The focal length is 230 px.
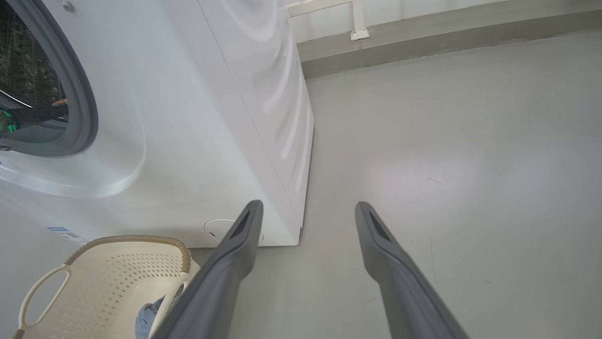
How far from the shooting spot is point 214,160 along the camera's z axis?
27.5 cm

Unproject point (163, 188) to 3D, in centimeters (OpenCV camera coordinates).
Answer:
(-19.8, 2.7, 33.0)

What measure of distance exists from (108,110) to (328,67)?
768 mm

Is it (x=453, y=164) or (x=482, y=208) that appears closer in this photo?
(x=482, y=208)

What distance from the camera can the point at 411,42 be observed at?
791 mm

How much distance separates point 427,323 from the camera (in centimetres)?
5.5

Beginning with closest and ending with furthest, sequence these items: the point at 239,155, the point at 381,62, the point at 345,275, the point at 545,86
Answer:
the point at 239,155 → the point at 345,275 → the point at 545,86 → the point at 381,62

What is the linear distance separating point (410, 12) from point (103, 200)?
115.3 cm

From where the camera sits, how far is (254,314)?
14.88 inches

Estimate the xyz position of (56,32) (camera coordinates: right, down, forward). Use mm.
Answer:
(-228, -128, 200)

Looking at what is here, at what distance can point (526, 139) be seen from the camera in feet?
1.53

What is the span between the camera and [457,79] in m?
0.68

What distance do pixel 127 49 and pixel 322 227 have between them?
1.291ft

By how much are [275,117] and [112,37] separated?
221mm

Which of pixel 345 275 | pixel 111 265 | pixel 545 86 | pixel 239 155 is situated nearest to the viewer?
pixel 239 155

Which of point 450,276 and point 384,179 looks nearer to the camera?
point 450,276

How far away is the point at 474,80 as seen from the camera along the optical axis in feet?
2.15

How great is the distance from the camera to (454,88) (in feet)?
2.14

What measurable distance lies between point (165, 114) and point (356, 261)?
13.91 inches

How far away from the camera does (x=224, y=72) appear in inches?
9.34

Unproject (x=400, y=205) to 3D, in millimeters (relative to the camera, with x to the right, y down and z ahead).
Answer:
(192, 69, 445)

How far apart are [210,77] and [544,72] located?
0.86m
